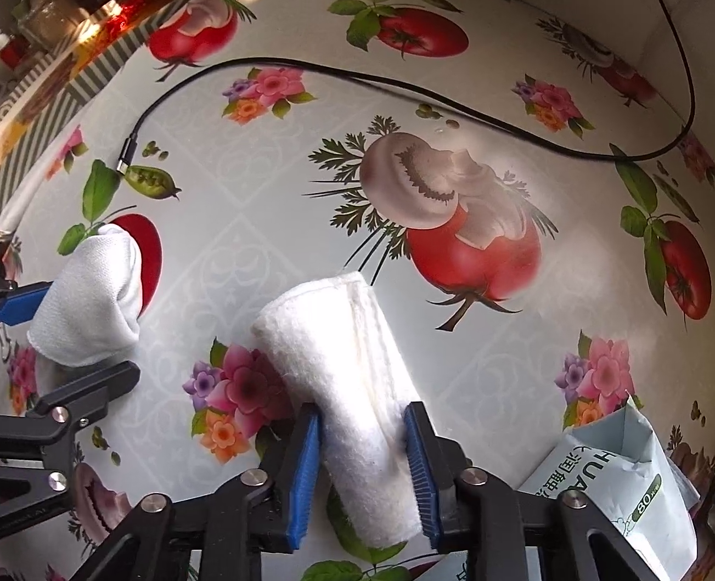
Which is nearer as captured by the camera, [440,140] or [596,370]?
[596,370]

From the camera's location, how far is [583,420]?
125 mm

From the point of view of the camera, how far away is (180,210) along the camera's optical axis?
159 mm

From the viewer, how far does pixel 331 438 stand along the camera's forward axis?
0.355ft

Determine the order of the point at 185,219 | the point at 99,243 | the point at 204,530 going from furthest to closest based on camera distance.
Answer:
the point at 185,219, the point at 99,243, the point at 204,530

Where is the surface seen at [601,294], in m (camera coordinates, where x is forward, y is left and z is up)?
(0.141, -0.125, 0.001)

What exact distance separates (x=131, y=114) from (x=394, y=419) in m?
0.254

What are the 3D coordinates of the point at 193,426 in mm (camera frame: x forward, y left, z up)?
(132, 76, -60)

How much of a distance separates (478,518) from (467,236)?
12.0 centimetres

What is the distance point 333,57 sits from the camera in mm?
182

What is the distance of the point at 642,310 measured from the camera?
0.138 meters

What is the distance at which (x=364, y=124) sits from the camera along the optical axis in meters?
0.167

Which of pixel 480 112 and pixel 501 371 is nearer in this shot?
pixel 501 371

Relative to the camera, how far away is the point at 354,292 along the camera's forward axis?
0.426 ft

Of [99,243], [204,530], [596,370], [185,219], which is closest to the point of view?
[204,530]

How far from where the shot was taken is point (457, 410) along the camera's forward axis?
0.426ft

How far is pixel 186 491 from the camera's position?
4.88 inches

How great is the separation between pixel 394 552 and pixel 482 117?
229mm

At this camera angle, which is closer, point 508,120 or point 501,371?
point 501,371

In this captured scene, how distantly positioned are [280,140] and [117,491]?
0.211 meters

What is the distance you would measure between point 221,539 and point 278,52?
0.831 ft

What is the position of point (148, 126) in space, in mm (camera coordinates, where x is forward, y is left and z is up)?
(176, 139, 115)

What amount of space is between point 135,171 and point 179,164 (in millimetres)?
35
